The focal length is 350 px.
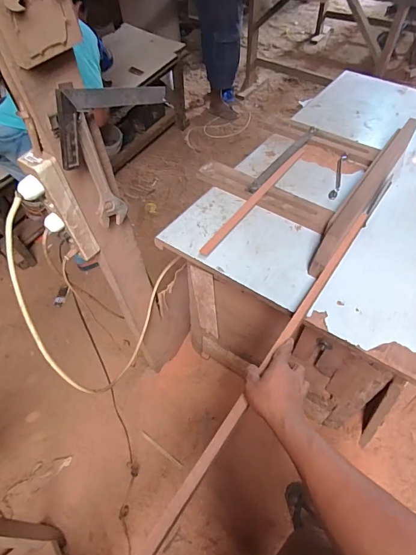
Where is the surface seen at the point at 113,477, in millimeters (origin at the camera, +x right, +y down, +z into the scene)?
(-344, 726, 1256)

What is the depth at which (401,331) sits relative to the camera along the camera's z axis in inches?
26.79

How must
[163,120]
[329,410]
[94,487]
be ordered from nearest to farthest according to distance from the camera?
[329,410] < [94,487] < [163,120]

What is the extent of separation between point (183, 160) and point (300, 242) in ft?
5.483

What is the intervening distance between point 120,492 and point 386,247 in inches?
46.40

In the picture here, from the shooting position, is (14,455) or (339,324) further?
(14,455)

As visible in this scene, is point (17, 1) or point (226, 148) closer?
point (17, 1)

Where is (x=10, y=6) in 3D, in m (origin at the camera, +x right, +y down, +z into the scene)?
(-0.211, -0.288, 0.369)

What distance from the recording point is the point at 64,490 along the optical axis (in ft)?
4.093

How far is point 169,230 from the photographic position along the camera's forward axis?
85.0cm

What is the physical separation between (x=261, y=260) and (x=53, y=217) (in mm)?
446

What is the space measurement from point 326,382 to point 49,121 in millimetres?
947

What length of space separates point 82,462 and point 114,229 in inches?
39.80

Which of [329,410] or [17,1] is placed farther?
[329,410]

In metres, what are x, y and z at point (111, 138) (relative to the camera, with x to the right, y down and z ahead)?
(-0.555, -0.801, 1.990)

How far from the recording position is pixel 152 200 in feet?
6.971

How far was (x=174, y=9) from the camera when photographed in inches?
90.16

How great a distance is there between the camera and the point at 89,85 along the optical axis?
49.42 inches

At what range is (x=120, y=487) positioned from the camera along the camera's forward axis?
1.231 m

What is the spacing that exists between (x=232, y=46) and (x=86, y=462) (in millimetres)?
2216

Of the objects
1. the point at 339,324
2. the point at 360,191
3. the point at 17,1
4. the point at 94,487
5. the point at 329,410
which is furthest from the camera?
the point at 94,487

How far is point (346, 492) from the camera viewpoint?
1.254 ft

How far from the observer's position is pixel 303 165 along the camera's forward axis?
3.305 feet
